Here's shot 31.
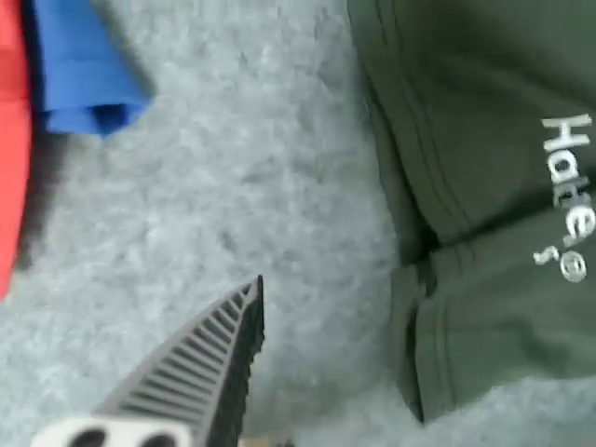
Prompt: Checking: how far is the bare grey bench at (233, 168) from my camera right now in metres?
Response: 0.20

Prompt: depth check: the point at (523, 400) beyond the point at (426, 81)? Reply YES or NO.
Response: YES

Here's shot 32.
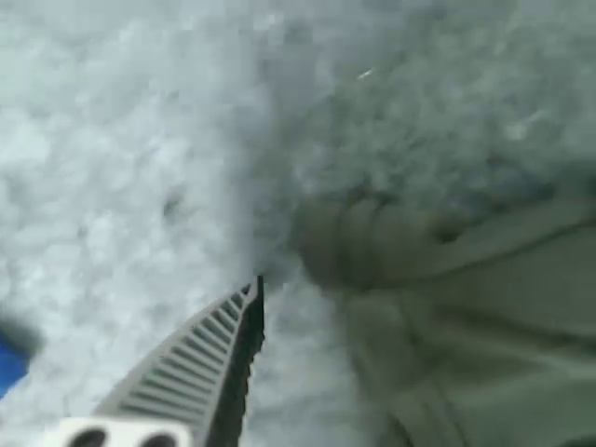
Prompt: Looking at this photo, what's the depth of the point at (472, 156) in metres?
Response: 0.11

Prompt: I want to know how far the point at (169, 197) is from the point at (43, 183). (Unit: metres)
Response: 0.03

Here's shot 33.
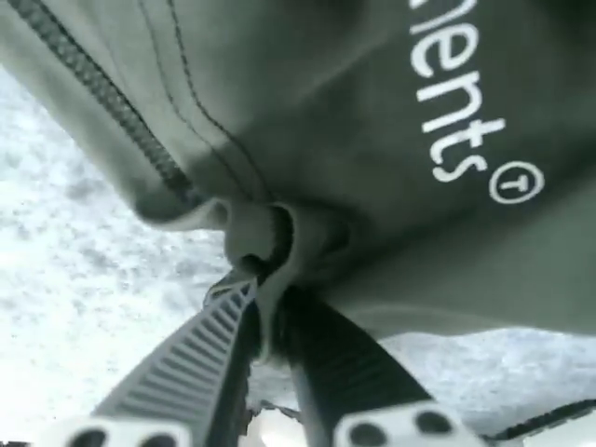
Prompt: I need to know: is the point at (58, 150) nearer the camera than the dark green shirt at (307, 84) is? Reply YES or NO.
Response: NO

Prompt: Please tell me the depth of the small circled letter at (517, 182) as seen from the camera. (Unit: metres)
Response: 0.11

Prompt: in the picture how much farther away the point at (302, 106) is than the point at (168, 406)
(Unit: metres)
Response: 0.02

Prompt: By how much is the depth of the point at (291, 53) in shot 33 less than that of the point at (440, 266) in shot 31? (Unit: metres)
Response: 0.11

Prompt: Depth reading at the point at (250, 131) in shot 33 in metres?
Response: 0.11

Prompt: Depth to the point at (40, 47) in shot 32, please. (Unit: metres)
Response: 0.10

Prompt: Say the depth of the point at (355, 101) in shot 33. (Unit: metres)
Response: 0.10

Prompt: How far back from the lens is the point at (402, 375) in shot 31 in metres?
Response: 0.23

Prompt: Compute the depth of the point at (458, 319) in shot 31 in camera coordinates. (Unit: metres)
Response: 0.22

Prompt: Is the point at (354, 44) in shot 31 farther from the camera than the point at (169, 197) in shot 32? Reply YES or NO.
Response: YES

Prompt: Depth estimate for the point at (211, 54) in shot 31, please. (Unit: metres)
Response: 0.19

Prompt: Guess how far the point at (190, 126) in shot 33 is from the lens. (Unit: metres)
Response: 0.11

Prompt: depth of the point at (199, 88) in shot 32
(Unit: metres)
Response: 0.10

